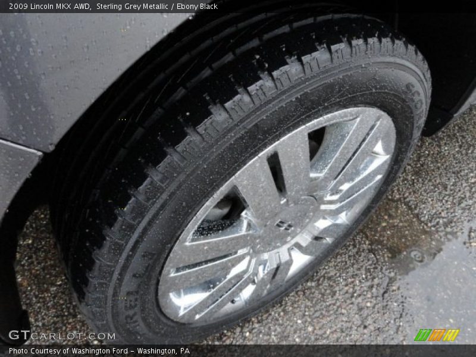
Tell me how far it is between the wheel center cap at <286, 225> and point <171, 207>.
Roughly 27.3cm

Which is the closer of the two, the wheel center cap or the black tire?
The black tire

what's the real distance point <408, 121> to the black tire at <214, 149>
Roughly 43.5cm

Let me know the depth of point <171, 207>.
Roughly 106.8cm

how far apart point <241, 237> and point <335, 45>
Roughly 37.3cm

please estimate depth for point <335, 45>
Roughly 109.0cm

How far away does point <241, 237> sit from the point where this was shot?
Roughly 119.2cm

In this picture, how far from the camera is point <408, 121>?
Roughly 127.6cm

